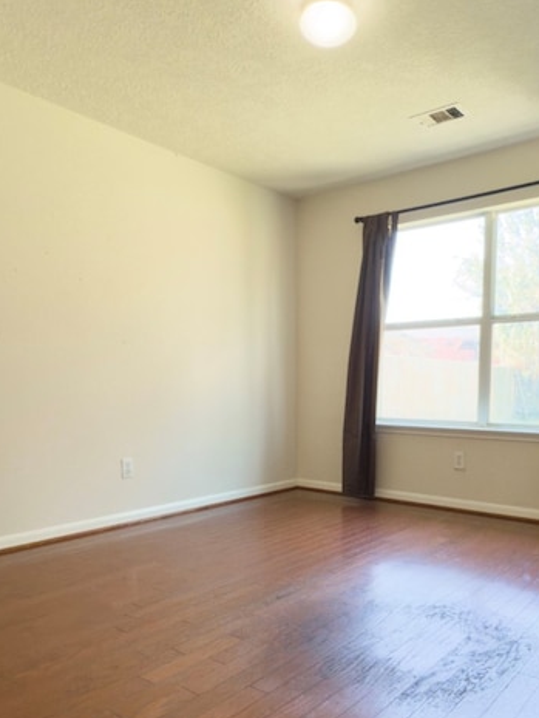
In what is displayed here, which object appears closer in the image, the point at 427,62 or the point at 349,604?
the point at 349,604

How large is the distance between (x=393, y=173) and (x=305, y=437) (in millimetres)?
2414

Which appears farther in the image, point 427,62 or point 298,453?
point 298,453

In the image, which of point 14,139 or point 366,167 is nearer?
point 14,139

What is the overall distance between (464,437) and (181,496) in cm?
225

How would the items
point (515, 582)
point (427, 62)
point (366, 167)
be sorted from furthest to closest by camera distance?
1. point (366, 167)
2. point (427, 62)
3. point (515, 582)

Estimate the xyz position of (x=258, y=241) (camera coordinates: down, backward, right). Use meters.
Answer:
(-0.97, -4.90, -0.07)

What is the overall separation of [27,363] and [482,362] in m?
3.14

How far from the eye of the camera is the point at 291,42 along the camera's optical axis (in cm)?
293

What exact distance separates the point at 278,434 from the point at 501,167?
9.17 ft

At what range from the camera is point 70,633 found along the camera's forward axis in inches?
81.2

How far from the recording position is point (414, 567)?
2.76 m

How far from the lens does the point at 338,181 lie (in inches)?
191

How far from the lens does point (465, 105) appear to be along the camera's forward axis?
137 inches

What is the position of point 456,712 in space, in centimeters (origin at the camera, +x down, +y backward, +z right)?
(107, -145, 56)

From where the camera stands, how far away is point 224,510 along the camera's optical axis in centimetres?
417

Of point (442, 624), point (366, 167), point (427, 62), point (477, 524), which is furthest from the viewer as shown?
point (366, 167)

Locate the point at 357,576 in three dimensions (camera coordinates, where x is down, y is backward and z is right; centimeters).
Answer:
(114, -264, 46)

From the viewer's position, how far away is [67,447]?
139 inches

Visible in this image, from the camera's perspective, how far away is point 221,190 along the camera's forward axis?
4630mm

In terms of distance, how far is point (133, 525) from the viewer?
146 inches

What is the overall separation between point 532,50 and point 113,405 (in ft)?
10.4

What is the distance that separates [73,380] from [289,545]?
5.71 feet
